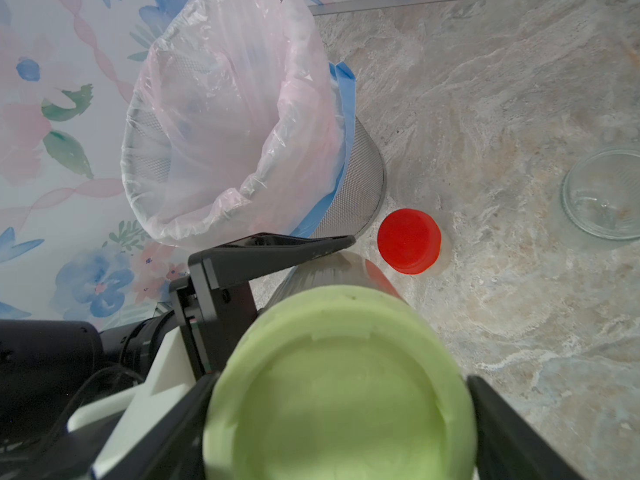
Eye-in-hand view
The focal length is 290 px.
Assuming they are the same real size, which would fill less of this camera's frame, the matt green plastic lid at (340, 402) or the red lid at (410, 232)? the red lid
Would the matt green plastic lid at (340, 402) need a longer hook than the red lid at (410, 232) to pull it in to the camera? no
